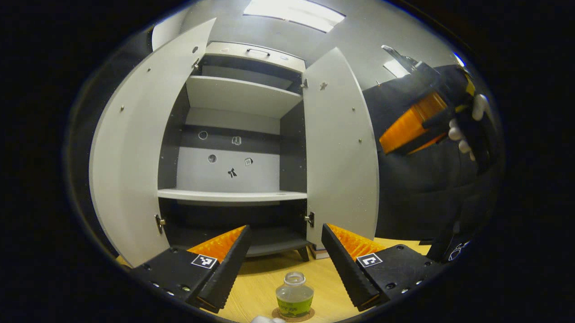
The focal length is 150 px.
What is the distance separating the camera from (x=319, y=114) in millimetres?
435

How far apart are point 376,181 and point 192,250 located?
0.317 meters

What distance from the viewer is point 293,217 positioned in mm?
524

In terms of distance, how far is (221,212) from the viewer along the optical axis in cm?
52.6

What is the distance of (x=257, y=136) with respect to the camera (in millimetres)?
683

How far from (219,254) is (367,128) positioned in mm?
344

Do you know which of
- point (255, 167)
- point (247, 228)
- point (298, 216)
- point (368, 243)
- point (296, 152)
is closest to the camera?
point (368, 243)

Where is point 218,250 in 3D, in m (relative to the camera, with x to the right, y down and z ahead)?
(-0.054, 0.080, 0.084)

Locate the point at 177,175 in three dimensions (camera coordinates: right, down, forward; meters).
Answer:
(-0.454, 0.062, 0.472)

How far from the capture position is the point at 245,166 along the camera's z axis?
0.630 meters

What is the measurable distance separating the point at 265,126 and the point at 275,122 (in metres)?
0.068

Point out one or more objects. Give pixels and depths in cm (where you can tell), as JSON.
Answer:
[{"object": "coaster", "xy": [309, 315]}, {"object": "bottle", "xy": [294, 294]}, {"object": "wooden worktop", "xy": [255, 287]}, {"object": "cabinet", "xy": [237, 133], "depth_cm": 63.4}]

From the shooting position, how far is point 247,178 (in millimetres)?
627

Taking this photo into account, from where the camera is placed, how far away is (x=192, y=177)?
19.87 inches

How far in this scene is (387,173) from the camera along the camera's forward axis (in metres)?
0.934

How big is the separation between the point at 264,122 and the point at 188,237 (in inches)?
26.82

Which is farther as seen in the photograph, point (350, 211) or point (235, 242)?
point (350, 211)

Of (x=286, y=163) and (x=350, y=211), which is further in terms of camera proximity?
(x=286, y=163)
